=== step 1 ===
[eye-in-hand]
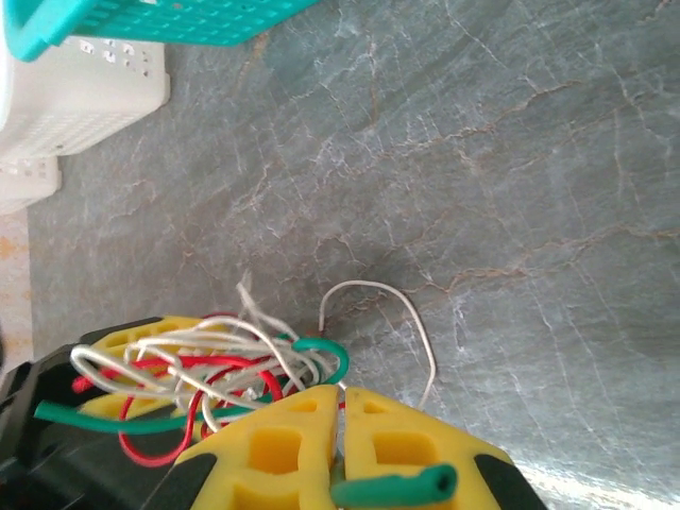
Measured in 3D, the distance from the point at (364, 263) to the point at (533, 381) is 8 centimeters.
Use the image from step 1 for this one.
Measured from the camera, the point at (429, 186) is 17 centimeters away.
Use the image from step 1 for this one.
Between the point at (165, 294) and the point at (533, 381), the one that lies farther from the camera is the point at (165, 294).
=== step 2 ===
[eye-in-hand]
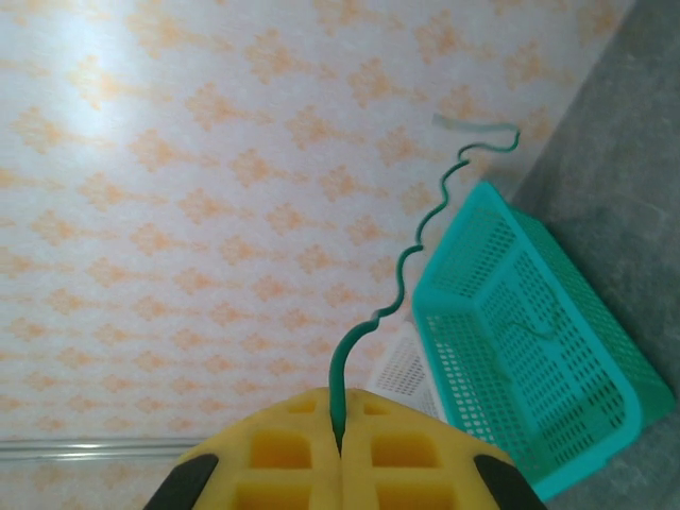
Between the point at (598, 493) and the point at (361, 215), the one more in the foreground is the point at (598, 493).
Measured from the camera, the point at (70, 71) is 45 centimeters away.
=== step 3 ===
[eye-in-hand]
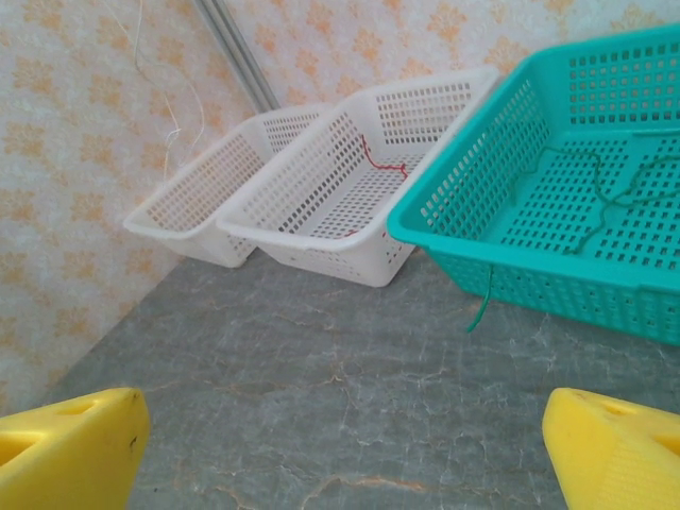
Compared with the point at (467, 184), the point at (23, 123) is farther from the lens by 17 centimeters.
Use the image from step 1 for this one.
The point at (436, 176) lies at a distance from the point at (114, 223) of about 33 centimeters.
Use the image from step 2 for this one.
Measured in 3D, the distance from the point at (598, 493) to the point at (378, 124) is 50 centimeters.
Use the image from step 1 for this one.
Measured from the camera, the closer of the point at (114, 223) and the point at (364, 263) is the point at (364, 263).
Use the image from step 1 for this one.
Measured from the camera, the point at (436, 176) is 17 centimeters away.
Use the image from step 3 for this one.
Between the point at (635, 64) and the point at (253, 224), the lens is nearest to the point at (635, 64).
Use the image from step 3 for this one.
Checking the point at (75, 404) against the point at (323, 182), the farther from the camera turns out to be the point at (323, 182).
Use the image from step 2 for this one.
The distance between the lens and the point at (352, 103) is 52 centimeters.
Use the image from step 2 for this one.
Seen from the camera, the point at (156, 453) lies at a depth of 91 centimeters.
